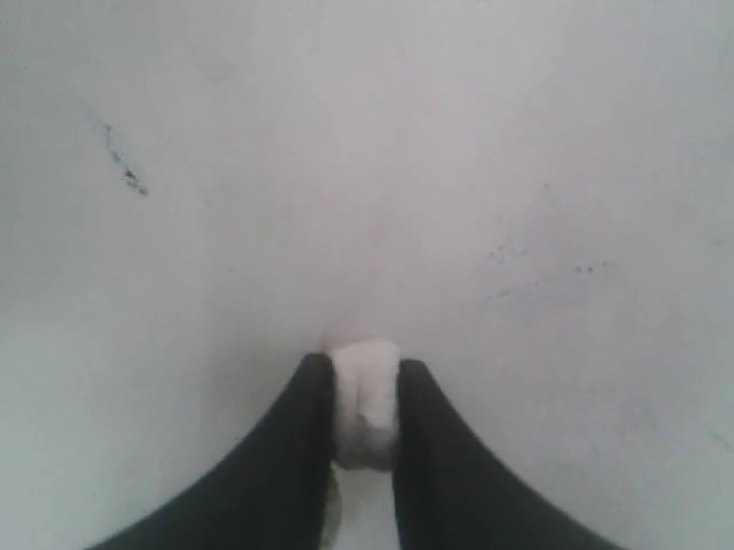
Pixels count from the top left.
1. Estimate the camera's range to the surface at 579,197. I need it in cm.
It's about 12.1 cm away.
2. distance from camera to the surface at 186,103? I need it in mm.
I'd estimate 118 mm.
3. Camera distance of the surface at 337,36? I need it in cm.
Somewhere near 11.7 cm.
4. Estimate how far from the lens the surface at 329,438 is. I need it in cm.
It's 10.4 cm away.
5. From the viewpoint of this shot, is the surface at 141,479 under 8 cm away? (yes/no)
No
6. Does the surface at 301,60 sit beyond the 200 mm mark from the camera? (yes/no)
No
